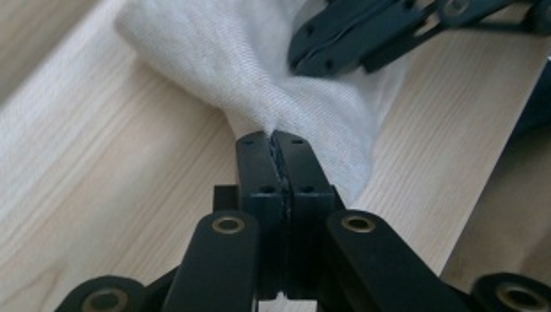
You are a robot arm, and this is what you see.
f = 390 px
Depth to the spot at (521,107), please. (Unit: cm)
Approximately 19.5 cm
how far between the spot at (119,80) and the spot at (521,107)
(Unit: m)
Approximately 0.183 m
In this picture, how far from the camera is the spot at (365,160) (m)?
Approximately 0.111 m
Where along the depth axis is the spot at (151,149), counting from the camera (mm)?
Approximately 127 mm
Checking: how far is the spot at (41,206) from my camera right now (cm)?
Approximately 11.3 cm
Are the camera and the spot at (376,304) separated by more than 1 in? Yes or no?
Yes
